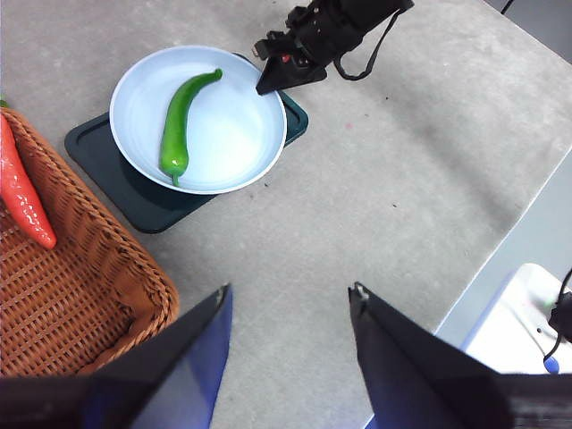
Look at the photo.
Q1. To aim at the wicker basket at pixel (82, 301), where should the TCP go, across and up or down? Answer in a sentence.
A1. The end effector points straight at the wicker basket after shifting 0.195 metres left and 0.137 metres down.

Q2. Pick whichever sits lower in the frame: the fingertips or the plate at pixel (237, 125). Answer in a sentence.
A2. In the frame, the fingertips appear lower than the plate at pixel (237, 125).

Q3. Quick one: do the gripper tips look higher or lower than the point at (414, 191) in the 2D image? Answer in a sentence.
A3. In the 2D image, the gripper tips appear lower than the point at (414, 191).

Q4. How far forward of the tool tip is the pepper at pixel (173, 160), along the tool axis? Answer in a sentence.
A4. Along the gripper's pointing direction, the pepper at pixel (173, 160) lies ahead of the fingertips by 0.321 metres.

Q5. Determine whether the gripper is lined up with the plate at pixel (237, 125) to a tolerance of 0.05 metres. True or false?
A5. false

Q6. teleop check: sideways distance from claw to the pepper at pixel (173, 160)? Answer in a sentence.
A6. Measured left/right from the fingertips, the pepper at pixel (173, 160) sits 0.130 metres left.

